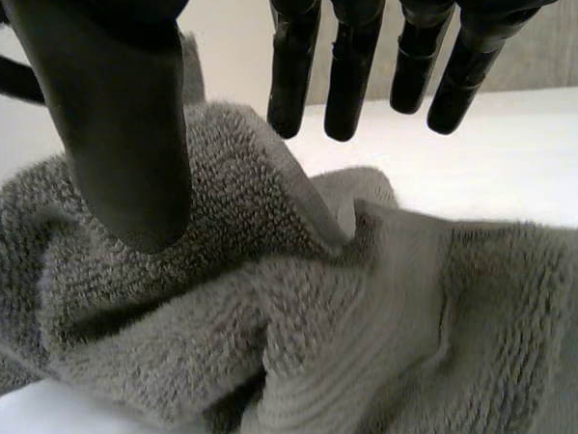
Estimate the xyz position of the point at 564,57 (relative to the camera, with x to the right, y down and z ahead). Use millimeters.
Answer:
(396, -229, 532)

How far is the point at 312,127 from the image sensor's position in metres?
0.623

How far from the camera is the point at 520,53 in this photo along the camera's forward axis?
56.7 centimetres

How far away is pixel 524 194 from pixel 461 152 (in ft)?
0.382

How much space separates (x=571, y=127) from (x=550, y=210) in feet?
0.624

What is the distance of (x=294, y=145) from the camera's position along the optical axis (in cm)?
56.4

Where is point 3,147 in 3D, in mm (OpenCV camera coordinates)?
(-431, -106, 572)

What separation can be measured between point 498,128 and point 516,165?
124mm

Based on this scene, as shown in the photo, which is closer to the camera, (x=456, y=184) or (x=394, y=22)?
(x=456, y=184)

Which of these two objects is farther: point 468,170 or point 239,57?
point 239,57

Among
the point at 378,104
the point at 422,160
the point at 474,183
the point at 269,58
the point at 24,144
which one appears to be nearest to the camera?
the point at 474,183

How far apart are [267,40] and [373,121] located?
40.9 centimetres

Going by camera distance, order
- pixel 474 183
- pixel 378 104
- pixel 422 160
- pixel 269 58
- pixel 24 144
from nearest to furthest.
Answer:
pixel 474 183, pixel 422 160, pixel 24 144, pixel 378 104, pixel 269 58

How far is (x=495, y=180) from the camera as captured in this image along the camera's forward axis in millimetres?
309

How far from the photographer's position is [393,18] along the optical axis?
681 mm

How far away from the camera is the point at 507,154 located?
1.160 ft

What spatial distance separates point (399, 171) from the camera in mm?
381

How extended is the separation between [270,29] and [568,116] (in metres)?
0.654

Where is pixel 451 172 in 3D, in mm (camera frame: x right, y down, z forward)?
(150, -41, 348)

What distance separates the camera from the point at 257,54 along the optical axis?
852 mm

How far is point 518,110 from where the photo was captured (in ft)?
1.587

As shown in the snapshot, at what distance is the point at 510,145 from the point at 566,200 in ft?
0.431

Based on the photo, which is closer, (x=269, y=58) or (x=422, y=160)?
(x=422, y=160)
